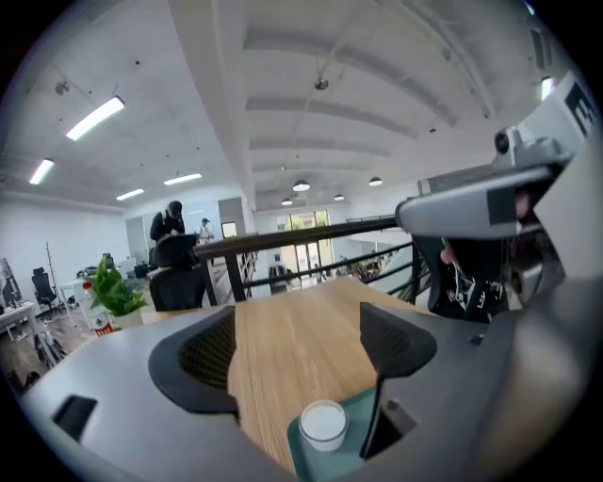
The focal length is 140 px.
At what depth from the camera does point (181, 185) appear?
4.223 m

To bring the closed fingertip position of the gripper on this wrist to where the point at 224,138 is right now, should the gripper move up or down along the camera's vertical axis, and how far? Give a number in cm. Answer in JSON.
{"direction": "up", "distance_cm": 123.5}

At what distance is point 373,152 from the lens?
482.0 cm

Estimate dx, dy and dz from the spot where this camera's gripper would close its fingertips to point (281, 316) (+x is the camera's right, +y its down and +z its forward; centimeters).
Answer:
(-7.1, 21.7, 33.8)

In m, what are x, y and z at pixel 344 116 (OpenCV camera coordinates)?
(1.148, -3.136, 2.893)

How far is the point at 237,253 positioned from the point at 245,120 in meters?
3.684

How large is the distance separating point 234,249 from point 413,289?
4.906 feet

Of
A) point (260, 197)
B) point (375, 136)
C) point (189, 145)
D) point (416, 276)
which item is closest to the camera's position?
point (416, 276)

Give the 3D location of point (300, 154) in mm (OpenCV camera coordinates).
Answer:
(17, -3085, 4813)

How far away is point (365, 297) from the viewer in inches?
19.47

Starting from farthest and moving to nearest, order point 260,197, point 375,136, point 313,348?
point 260,197
point 375,136
point 313,348

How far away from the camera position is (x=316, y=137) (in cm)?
398.7

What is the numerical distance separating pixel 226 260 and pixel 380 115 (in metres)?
4.936

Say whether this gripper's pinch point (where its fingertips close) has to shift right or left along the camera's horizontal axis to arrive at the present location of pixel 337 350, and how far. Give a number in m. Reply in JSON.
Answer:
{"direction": "right", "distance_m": 0.082}

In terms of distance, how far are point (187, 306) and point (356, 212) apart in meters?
8.255

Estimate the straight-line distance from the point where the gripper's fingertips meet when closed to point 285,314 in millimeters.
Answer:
416

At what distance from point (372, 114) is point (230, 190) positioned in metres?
5.274

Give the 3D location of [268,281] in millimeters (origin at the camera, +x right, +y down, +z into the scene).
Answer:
(-169, 238, 754)

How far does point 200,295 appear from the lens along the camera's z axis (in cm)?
73.2

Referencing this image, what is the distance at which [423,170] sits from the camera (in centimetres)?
428.9

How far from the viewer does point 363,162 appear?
5.807m

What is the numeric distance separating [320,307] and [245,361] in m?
0.301

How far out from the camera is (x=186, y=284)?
24.66 inches

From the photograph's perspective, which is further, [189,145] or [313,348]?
[189,145]

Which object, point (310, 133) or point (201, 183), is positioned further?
point (201, 183)

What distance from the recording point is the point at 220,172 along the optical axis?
461.8 cm

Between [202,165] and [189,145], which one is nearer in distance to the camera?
[189,145]
